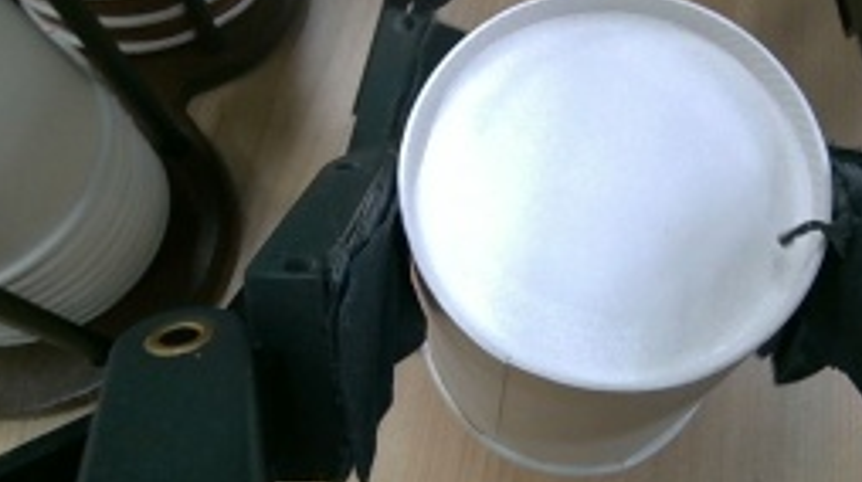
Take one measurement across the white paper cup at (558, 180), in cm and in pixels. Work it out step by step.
True size ≈ 4.8 cm
Edges: (442, 68), (742, 358)
Size in pixels = √((742 - 442)² + (358 - 68)²) = 417 px
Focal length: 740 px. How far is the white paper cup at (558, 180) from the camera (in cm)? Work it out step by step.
Distance = focal length · true size / size in pixels = 740 · 4.8 / 417 = 8.5 cm
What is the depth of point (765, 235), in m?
0.084
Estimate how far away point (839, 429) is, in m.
0.232
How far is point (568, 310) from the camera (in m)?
0.080
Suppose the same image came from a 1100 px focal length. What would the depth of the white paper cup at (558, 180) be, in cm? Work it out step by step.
Distance = focal length · true size / size in pixels = 1100 · 4.8 / 417 = 12.7 cm
